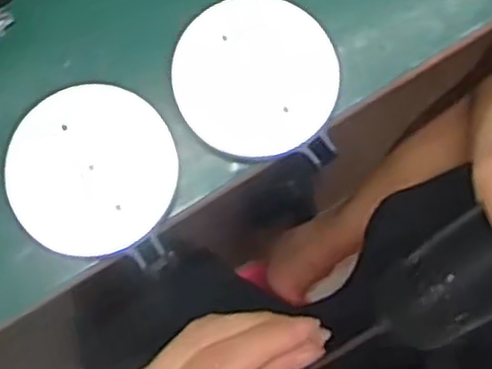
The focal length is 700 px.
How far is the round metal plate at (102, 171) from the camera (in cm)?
40.2
